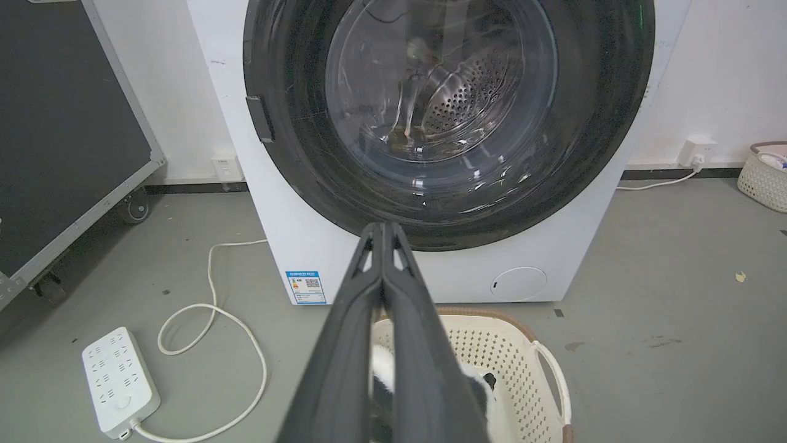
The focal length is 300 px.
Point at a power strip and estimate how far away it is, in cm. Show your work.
Pixel: (126, 400)
Edge pixels: (91, 396), (148, 372)
Size in pixels = sqrt((148 - 91)**2 + (396 - 372)**2) = 62 px
Actual size ~ 10.8 cm
Distance from the camera = focal length * actual size / size in pixels = 300 * 10.8 / 62 = 52.3 cm
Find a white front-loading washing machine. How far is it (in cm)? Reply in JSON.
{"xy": [444, 115], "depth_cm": 45.8}
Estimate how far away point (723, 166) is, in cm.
101.4
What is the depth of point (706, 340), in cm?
58.4
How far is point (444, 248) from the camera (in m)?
0.50
